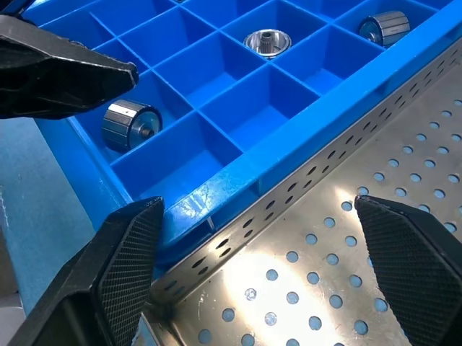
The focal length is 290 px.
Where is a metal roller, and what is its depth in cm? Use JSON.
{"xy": [131, 122], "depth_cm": 16.7}
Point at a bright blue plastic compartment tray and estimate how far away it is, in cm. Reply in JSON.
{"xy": [246, 117], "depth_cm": 19.9}
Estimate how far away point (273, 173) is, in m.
0.122
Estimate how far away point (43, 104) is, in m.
0.087
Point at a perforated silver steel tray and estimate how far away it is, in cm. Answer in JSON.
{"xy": [284, 277], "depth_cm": 15.4}
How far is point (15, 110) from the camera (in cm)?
8.6
